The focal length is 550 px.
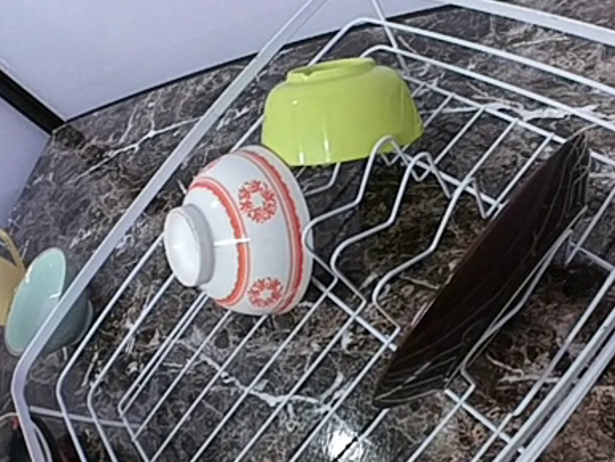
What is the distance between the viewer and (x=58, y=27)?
712 mm

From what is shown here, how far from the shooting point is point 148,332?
1.596ft

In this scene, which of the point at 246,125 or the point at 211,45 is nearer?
the point at 246,125

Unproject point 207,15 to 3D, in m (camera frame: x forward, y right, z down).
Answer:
(0.627, -0.126, -0.262)

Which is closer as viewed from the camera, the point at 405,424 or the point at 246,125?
the point at 405,424

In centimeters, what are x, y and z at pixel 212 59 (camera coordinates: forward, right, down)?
(70.0, -12.9, -22.7)

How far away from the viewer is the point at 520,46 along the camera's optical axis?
410mm

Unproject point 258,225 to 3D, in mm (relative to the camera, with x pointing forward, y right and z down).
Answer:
(313, -28, -3)

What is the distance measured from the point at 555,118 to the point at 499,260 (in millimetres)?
225

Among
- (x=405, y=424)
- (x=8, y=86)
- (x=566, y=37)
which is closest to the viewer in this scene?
(x=405, y=424)

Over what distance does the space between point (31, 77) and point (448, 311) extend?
2.961 feet

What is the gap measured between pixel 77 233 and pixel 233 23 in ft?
1.067

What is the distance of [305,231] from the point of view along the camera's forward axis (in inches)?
12.38

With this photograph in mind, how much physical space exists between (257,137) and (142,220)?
6.26 inches

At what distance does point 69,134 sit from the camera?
2.798ft

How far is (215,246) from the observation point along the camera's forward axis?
0.320 meters

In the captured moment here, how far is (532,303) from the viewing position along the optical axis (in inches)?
11.96

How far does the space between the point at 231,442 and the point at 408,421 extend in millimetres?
139

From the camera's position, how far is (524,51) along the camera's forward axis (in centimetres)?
40.4

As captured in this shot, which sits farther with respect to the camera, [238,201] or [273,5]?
[273,5]

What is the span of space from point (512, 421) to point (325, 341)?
5.62 inches

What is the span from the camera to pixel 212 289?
1.101 ft

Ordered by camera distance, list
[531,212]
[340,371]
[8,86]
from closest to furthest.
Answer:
[531,212] < [340,371] < [8,86]
